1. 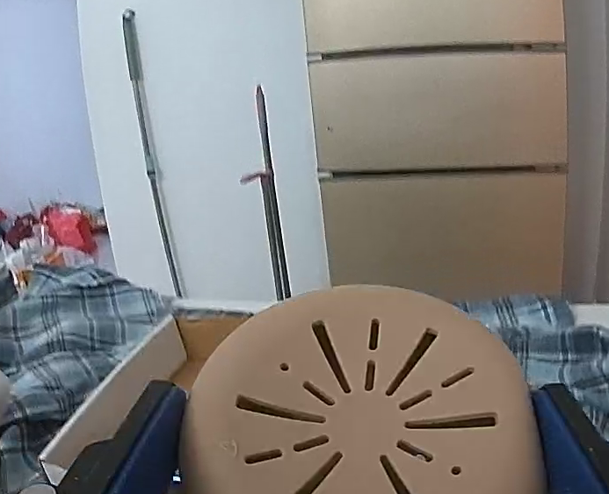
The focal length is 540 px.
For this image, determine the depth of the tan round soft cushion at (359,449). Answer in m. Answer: It's about 0.103 metres away.
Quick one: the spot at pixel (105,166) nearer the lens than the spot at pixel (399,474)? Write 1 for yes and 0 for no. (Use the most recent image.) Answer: 0
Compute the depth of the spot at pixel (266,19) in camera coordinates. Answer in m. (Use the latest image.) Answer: Roughly 1.531 metres from the viewpoint.
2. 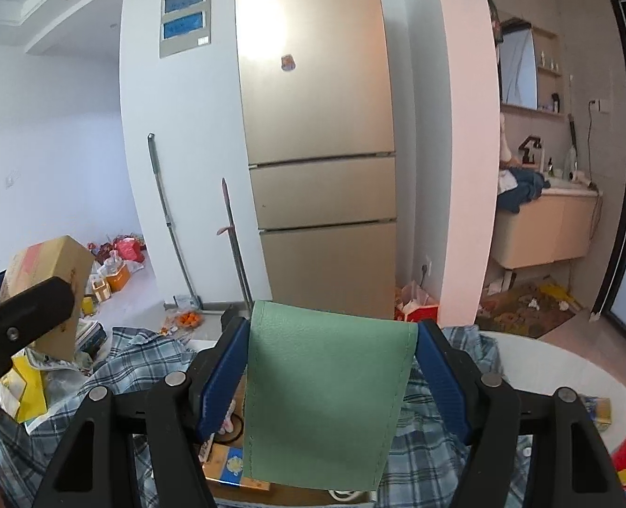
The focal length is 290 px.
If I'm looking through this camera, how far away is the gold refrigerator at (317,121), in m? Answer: Roughly 0.905 metres from the viewpoint.
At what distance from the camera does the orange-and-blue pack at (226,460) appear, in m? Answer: About 0.261 metres from the camera.
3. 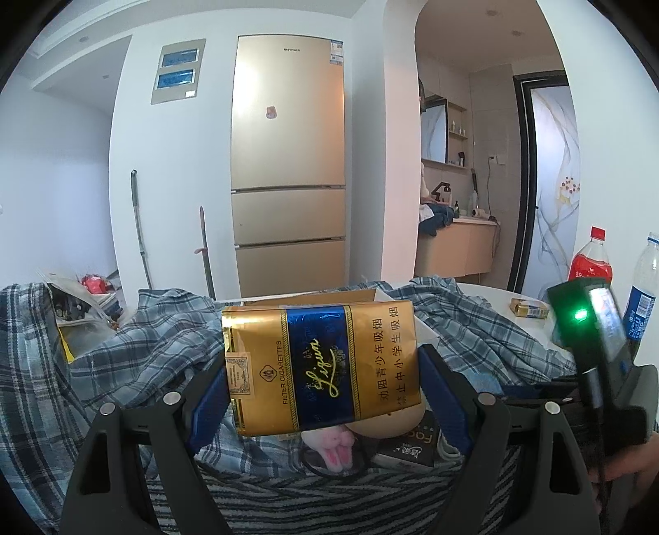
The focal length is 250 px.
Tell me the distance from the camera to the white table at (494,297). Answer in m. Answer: The depth is 0.517 metres.
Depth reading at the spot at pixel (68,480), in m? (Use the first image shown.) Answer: Depth: 0.081 metres.
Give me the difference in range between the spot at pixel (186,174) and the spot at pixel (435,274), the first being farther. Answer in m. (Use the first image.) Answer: That's about 0.628 metres.
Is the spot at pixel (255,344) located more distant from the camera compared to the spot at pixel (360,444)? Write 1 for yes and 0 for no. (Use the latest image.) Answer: 0
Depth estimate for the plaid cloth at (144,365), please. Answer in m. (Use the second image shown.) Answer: Roughly 0.406 metres.
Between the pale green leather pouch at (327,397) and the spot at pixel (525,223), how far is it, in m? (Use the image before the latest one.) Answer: Around 1.399 metres, point to point.
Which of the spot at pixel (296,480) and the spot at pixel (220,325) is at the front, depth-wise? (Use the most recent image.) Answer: I'd say the spot at pixel (296,480).
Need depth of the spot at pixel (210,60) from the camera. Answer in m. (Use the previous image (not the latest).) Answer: 1.216 metres from the camera.
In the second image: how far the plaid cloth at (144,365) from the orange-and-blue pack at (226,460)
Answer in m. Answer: I get 0.241 metres.
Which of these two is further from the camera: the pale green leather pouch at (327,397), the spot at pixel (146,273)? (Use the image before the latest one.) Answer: The spot at pixel (146,273) is deeper.
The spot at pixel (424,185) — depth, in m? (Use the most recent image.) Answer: The spot at pixel (424,185) sits about 1.351 metres away.
